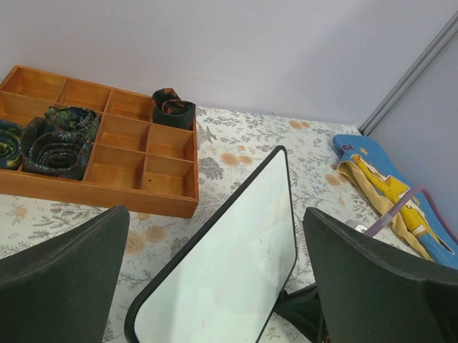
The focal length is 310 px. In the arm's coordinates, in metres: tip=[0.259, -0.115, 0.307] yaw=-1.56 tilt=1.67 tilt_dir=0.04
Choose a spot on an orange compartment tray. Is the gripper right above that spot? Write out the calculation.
Orange compartment tray: at (60, 187)
Going straight down, the gripper lands at: (170, 306)
Gap right in the picture ≈ -0.153 m
Gap up in the picture ≈ 0.205 m
Picture right, in the arm's axes = (cos(yaw), sin(yaw)) = (cos(-1.56), sin(-1.56)) = (0.011, -1.000)
Picture up, in the arm's axes = (-sin(yaw), cos(yaw)) = (1.000, 0.011)
Move = gap right * picture right + gap up * picture up = -0.153 * (0.011, -1.000) + 0.205 * (1.000, 0.011) = (0.203, 0.155) m
Target = tip + move = (0.259, -0.115) + (0.203, 0.155) = (0.462, 0.040) m
Distance to move = sqrt(0.203^2 + 0.155^2) = 0.255 m
Lined up (within 0.02 m)? 0.255 >= 0.02, so no
